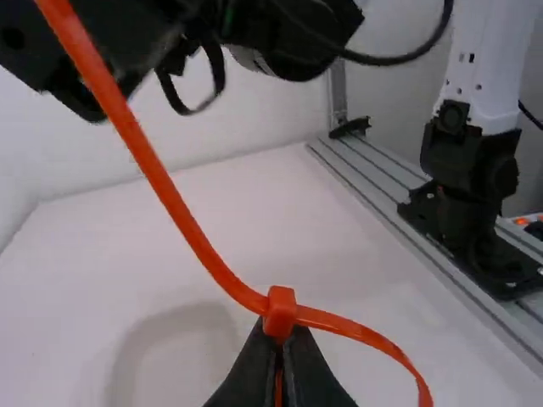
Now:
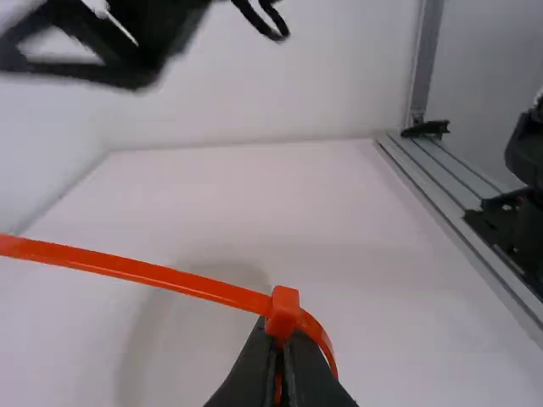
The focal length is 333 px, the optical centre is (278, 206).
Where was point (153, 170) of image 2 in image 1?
[91, 215]
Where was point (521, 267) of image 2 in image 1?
[451, 251]
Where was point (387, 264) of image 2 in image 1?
[339, 268]
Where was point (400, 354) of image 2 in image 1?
[366, 352]
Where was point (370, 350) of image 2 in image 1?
[339, 356]
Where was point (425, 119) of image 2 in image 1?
[348, 118]
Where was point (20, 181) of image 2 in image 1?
out of view
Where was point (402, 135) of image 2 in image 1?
[330, 136]
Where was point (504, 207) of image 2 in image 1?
[428, 195]
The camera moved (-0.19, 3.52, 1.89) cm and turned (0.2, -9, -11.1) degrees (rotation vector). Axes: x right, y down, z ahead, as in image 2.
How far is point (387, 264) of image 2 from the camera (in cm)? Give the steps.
Match in image 1: (339, 268)
Lens distortion: small
Corrected for the turn = (339, 268) rotated by (-0.2, 9, 11.1) degrees = (381, 288)
Shift in y = 288 - 264 = 24 px
Pixels from centre = 288 - 206 = 82 px
Depth = (focal length × move down - pixels from centre × move ahead) / shift = (333 × 3.52 - 82 × 1.89) / 24 = (1172.16 - 154.98) / 24 = 1017.18 / 24 = 42.4 cm
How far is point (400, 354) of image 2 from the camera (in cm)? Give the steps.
Match in image 1: (366, 352)
Lens distortion: small
Corrected for the turn = (366, 352) rotated by (-0.2, 9, 11.1) degrees = (392, 381)
Shift in y = 381 - 354 = 27 px
Pixels from centre = 381 - 206 = 175 px
Depth = (focal length × move down - pixels from centre × move ahead) / shift = (333 × 3.52 - 175 × 1.89) / 27 = (1172.16 - 330.75) / 27 = 841.41 / 27 = 31.2 cm
